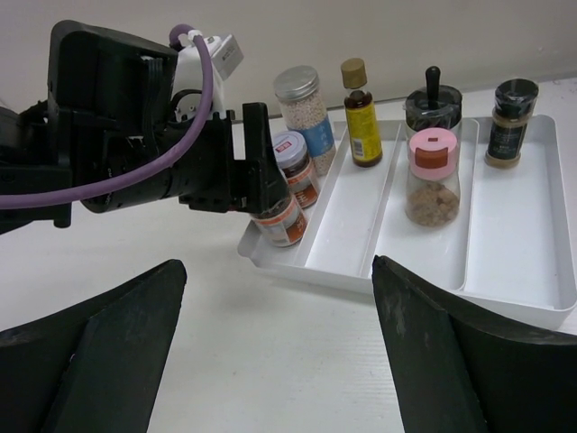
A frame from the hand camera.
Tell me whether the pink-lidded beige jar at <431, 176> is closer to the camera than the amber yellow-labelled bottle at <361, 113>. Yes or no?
yes
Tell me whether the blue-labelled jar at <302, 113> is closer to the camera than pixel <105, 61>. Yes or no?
no
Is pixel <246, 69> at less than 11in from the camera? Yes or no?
no
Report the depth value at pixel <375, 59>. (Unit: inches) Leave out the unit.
23.0
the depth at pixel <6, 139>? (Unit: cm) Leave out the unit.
19.5
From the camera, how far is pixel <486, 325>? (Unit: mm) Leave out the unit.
75
